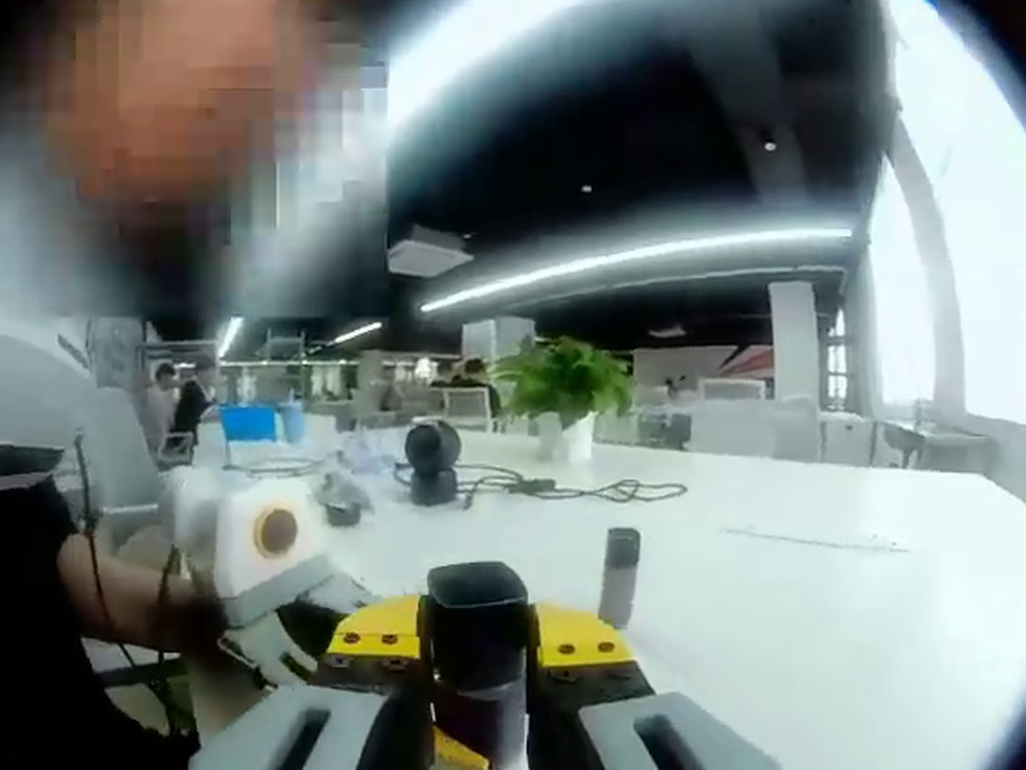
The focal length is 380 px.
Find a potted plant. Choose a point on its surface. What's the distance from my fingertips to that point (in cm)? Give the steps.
Where the fingertips would meet: pixel (525, 576), depth ≈ 12.8 cm
Potted plant: pixel (561, 381), depth ≈ 87.2 cm
Ahead = object depth - fingertip depth = 87.2 - 12.8 = 74.4 cm
Right of the fingertips ≈ 14.7 cm
Down from the fingertips ≈ -14.6 cm
Distance = sqrt(ahead^2 + right^2 + down^2) = sqrt(74.4^2 + 14.7^2 + (-14.6)^2) = 77.2 cm
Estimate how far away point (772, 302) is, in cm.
349.3
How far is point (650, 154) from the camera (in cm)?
211.2
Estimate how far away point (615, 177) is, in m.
2.485
